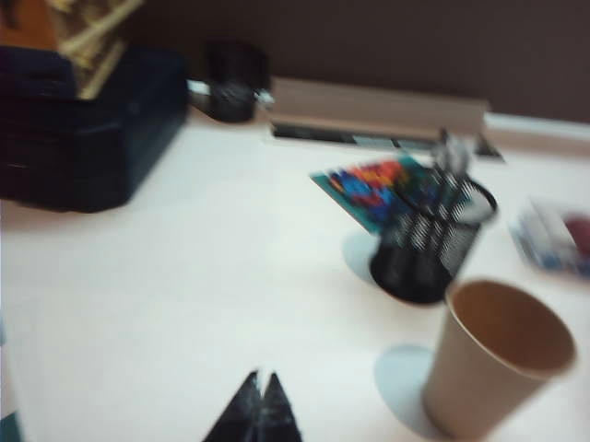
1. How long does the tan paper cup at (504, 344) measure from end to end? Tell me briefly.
The estimate for the length of the tan paper cup at (504, 344) is 10.2 cm.
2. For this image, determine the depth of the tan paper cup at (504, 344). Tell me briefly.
From the viewpoint of this photo, the tan paper cup at (504, 344) is 29.4 cm away.
